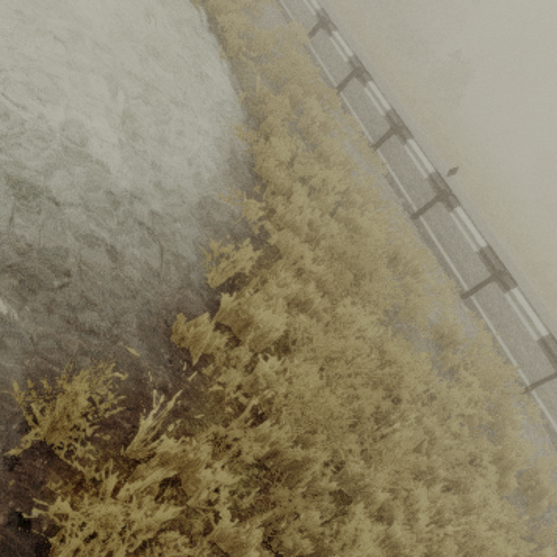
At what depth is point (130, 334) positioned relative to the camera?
378cm

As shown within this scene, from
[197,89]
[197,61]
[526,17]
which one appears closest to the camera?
[197,89]

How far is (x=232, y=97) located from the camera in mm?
8158

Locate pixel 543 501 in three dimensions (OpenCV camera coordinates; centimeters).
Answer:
(324, 272, 601)

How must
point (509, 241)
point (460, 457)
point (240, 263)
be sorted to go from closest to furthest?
point (240, 263) → point (460, 457) → point (509, 241)

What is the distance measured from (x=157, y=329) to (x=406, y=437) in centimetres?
254

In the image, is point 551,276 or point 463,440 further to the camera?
point 551,276

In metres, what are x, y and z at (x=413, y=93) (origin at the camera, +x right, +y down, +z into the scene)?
(6.99, -9.53, 25.31)

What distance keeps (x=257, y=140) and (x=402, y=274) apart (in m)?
3.12

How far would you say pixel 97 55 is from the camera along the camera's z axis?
6162 millimetres

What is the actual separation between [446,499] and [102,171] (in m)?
4.60

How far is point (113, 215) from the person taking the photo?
14.8ft

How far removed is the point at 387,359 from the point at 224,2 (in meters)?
7.57

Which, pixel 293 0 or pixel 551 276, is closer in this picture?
pixel 293 0

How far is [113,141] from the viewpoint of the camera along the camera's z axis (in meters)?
5.25

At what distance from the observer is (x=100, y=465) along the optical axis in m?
2.99

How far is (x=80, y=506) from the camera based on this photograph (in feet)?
9.01

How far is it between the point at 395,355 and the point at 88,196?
3.40 metres

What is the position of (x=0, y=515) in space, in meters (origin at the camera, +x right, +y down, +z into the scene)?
(-1.35, 1.16, 2.52)

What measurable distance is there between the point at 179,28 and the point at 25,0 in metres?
3.23

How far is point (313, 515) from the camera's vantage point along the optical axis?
11.6ft

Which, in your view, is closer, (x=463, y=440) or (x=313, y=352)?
(x=313, y=352)

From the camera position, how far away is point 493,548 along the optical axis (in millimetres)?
4306
